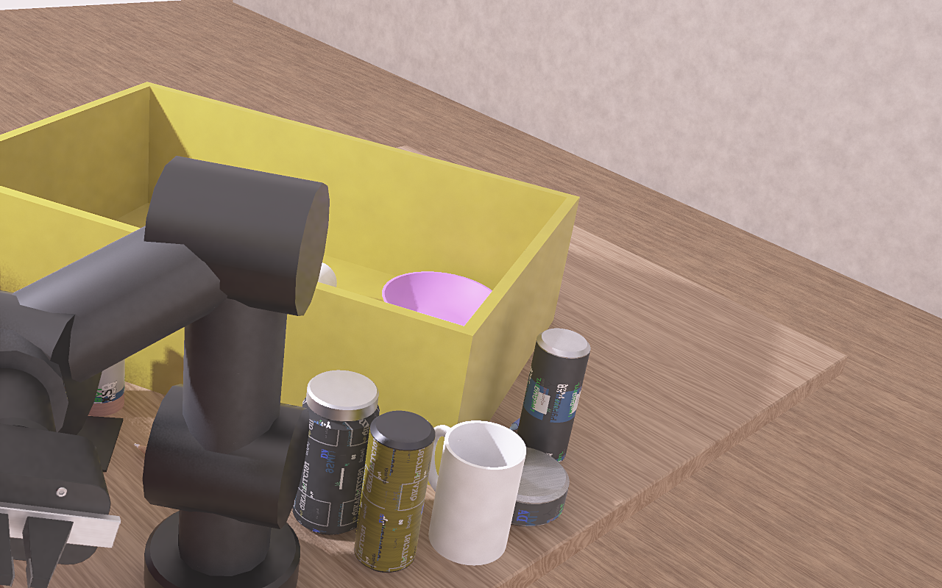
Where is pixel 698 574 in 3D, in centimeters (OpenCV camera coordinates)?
(48.7, 60.0, 228.3)

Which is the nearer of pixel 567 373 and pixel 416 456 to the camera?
pixel 416 456

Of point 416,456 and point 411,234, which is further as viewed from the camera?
point 411,234

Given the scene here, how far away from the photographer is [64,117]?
1256 millimetres

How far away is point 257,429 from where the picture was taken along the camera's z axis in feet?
2.514

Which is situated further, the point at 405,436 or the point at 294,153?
the point at 294,153

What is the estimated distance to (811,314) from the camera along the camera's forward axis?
3.550 metres

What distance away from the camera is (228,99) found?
4.595 m

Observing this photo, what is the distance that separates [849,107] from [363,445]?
3.274 m

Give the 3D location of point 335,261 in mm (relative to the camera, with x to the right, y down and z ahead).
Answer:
(-178, -43, 1406)

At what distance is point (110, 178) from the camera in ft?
4.523

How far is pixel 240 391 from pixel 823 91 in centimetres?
345.2

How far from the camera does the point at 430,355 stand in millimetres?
958

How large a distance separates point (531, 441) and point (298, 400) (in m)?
0.232

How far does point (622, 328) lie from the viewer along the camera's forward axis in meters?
1.365

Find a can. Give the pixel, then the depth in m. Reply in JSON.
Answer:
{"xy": [394, 490], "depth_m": 0.856}

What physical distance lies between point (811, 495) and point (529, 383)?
1794 mm

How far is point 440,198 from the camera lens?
1.329 meters

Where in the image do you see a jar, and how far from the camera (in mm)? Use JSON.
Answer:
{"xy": [335, 450], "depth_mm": 884}
